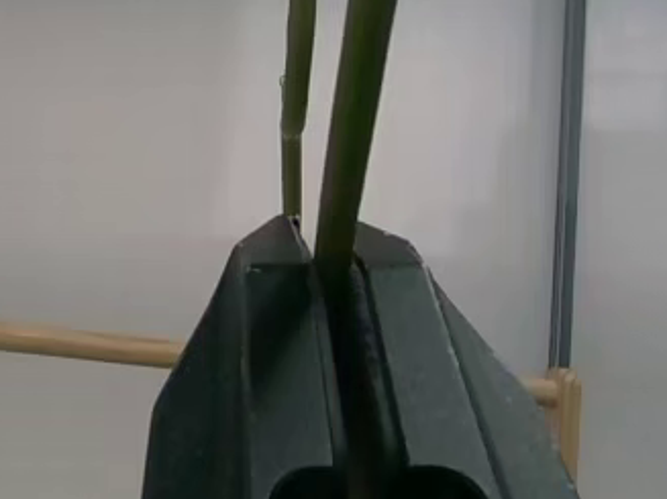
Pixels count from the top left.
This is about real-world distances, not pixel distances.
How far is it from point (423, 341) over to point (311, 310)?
10mm.

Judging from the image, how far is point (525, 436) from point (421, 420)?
9mm.

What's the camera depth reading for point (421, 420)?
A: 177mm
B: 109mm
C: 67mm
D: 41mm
C

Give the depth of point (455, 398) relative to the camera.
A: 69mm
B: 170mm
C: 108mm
A

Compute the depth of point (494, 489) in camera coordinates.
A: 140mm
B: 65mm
B

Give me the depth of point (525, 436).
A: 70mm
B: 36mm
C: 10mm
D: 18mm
A

